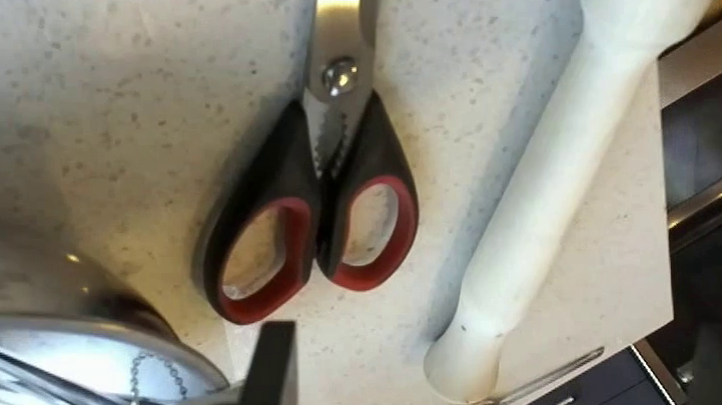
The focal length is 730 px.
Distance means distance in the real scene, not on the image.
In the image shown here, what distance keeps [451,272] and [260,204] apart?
0.155 metres

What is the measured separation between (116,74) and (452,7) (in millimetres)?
107

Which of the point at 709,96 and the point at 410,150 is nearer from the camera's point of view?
the point at 410,150

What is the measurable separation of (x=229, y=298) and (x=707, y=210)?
1.667 m

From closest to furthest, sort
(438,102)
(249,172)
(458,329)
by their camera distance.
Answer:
1. (249,172)
2. (438,102)
3. (458,329)

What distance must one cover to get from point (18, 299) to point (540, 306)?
37.9 centimetres

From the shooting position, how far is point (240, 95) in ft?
0.768

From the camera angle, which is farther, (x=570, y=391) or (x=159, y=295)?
(x=570, y=391)

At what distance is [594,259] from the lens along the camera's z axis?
1.485 ft

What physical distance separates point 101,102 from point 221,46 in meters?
0.038

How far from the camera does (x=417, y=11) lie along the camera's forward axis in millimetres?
239

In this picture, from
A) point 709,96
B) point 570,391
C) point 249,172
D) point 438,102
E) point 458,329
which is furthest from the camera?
point 709,96

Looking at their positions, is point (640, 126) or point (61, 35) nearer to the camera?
point (61, 35)

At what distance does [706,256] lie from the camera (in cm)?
171.0

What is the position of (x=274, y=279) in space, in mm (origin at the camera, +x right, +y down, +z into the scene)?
(-36, 33, 308)

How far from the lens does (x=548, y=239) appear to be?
1.042 ft

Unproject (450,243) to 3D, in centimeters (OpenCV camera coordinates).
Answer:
(4.4, 2.1, 36.2)

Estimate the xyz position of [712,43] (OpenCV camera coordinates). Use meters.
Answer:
(0.881, -0.395, 1.896)

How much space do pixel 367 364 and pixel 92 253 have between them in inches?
8.35

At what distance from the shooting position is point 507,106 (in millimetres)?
297

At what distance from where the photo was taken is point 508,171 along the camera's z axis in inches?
13.10

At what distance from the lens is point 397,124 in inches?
10.91

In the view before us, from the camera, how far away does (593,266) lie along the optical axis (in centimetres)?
46.1
